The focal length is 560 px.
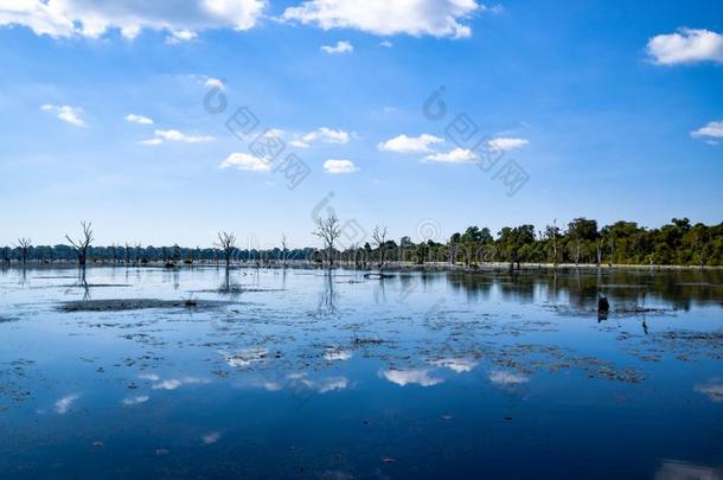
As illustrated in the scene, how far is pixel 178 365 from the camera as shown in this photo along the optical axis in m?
13.4

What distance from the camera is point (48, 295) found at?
34.0m

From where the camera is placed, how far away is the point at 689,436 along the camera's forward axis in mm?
8422

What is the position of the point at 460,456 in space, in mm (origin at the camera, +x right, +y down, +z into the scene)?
(1345, 2948, 7551)

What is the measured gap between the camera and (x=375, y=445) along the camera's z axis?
802cm

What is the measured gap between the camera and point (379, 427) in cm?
883

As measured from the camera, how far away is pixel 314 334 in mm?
18453

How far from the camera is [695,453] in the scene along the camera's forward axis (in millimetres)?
7758

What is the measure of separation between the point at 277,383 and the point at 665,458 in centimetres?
713

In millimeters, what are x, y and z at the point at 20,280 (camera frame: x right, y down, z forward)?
(-33310, 3939, 54312)

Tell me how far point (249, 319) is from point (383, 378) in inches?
453

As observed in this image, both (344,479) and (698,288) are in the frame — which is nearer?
(344,479)

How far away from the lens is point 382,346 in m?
16.2

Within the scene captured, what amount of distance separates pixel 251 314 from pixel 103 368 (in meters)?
11.3

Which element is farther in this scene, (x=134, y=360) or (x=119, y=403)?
(x=134, y=360)

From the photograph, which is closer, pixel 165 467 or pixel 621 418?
pixel 165 467

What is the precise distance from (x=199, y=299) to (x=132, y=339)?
15177mm

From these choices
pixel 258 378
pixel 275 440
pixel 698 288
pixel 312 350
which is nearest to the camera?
pixel 275 440

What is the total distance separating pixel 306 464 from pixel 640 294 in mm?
34129

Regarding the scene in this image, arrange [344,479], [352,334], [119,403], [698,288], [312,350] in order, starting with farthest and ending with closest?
[698,288] > [352,334] > [312,350] > [119,403] > [344,479]

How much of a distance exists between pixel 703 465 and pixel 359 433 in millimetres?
4695

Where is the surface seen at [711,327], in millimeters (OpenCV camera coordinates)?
(12794, 3204, 20297)

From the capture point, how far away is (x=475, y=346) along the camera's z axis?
16.1 metres
